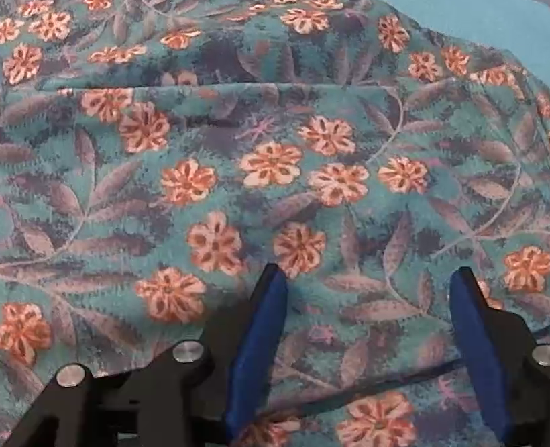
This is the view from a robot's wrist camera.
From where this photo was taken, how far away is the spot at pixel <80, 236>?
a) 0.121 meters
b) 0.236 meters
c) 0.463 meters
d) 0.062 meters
a
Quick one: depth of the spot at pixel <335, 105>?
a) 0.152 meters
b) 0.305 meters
a
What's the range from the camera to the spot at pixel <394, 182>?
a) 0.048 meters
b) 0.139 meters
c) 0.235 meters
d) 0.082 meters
b
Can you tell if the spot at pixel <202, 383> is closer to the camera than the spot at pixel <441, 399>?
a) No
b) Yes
b
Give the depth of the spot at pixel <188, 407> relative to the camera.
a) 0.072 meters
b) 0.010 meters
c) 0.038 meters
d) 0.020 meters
a
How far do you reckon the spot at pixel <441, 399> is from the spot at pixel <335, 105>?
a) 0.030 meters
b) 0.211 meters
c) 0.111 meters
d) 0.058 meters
c
